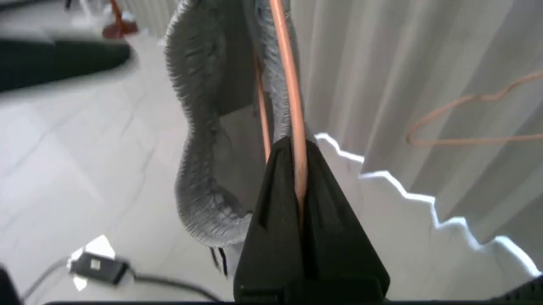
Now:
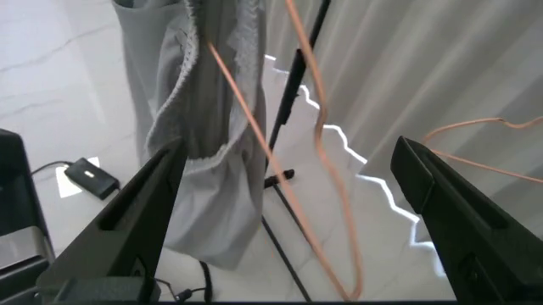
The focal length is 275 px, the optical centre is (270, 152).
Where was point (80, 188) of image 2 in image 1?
[90, 280]
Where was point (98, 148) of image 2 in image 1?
[99, 233]
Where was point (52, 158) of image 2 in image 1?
[54, 259]
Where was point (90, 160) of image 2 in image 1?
[93, 248]
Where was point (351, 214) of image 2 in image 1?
[367, 216]
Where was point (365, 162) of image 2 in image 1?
[362, 160]
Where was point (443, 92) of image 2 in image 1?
[412, 73]
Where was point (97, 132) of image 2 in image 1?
[93, 217]
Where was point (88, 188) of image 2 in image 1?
[99, 277]
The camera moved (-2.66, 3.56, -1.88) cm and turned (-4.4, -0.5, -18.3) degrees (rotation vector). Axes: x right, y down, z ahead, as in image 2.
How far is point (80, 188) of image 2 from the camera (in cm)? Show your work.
In image 1: (90, 280)
Lens distortion: small
Without the rotation = (90, 280) rotated by (4.4, 0.5, 18.3) degrees = (71, 195)
Disparity in x = 71 - 80 = -9 px, too small to triangulate
Depth by eye ≈ 117.8 cm
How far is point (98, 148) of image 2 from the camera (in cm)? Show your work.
In image 1: (99, 233)
Lens distortion: small
Without the rotation = (99, 233) rotated by (4.4, 0.5, 18.3) degrees = (91, 155)
Disparity in x = 91 - 98 = -7 px, too small to triangulate
Depth by eye ≈ 132.1 cm
